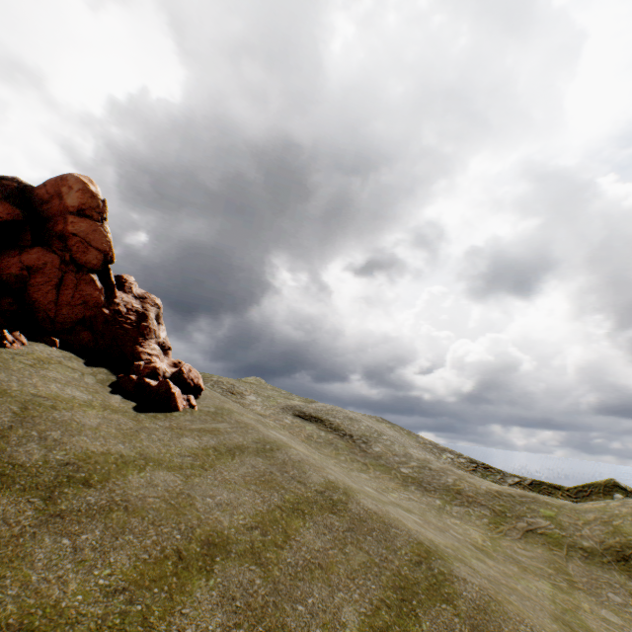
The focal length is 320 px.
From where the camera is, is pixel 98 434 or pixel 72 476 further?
pixel 98 434

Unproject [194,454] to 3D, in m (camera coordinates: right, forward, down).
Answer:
(-3.72, 9.65, 4.24)

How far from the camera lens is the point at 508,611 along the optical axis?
730 centimetres

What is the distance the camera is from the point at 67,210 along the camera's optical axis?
47.1ft

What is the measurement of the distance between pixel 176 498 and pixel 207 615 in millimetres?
2784

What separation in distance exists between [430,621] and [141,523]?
619 centimetres

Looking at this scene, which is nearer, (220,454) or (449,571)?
(449,571)

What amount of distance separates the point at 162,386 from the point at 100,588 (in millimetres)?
7978

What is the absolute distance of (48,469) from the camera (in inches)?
265

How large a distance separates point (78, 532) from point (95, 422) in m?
4.00

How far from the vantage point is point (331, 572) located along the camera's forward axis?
6.95m

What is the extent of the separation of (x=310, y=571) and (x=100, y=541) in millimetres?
4176

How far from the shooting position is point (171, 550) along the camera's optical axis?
609 cm

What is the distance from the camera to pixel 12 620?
13.8 feet

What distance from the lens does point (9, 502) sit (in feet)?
18.8

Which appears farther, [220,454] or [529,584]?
[529,584]

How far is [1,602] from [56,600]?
2.10ft

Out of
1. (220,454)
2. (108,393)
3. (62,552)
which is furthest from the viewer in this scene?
(108,393)

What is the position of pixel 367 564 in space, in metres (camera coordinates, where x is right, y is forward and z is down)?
(1.23, 7.50, 5.90)

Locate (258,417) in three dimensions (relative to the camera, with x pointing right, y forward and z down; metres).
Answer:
(-3.10, 16.95, 5.43)

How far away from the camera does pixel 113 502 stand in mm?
6590

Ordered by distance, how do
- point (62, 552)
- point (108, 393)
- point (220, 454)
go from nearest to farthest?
1. point (62, 552)
2. point (220, 454)
3. point (108, 393)

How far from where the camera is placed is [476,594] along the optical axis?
7488mm
